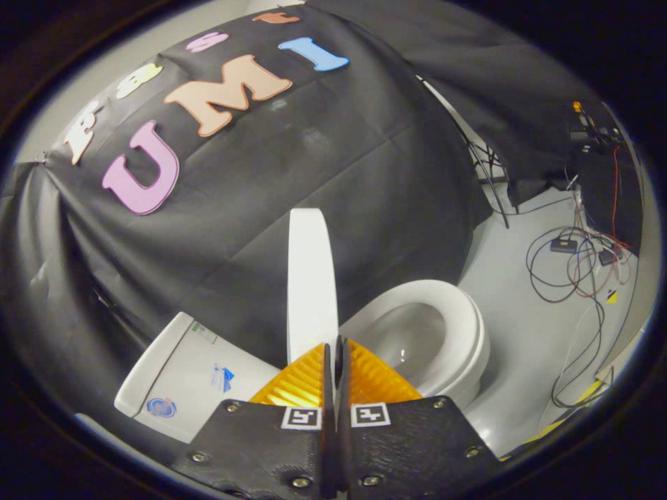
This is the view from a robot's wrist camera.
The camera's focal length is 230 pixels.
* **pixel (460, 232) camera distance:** 883 mm
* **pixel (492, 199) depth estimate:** 1122 mm
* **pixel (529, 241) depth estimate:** 742 mm
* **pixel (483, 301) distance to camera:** 727 mm
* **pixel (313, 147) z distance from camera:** 688 mm
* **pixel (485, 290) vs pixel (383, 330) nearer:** pixel (383, 330)
